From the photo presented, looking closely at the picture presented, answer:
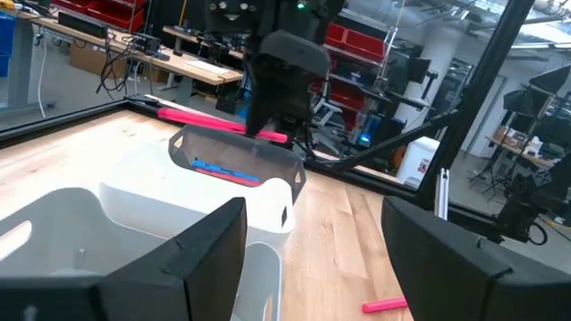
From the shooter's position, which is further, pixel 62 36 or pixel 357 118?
pixel 357 118

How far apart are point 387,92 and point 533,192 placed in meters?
3.542

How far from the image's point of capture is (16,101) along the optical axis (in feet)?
8.161

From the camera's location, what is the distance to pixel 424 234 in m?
0.079

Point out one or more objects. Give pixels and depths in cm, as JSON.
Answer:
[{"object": "loose pink marker", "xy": [383, 304], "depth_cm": 39.0}, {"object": "counter", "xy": [355, 236], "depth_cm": 53.9}, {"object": "grey bin", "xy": [82, 237], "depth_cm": 27.6}]

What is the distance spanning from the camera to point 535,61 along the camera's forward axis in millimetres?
4576

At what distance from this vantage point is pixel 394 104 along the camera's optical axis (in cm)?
407.1

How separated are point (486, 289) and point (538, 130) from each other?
595.3 centimetres

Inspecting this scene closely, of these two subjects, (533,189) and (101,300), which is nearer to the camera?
(101,300)

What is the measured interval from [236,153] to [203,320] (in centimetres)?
47.4

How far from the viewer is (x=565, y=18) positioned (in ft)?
13.427

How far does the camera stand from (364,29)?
4696mm

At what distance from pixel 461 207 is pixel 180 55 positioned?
2.129 meters

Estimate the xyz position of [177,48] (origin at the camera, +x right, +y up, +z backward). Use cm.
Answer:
(-146.5, 152.9, -447.3)

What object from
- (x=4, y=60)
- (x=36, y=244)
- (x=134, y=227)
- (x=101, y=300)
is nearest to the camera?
(x=101, y=300)

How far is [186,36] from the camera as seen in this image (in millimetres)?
4361

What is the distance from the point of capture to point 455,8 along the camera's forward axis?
462.3 cm

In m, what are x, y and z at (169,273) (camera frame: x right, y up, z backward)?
(-0.021, -0.020, -0.060)
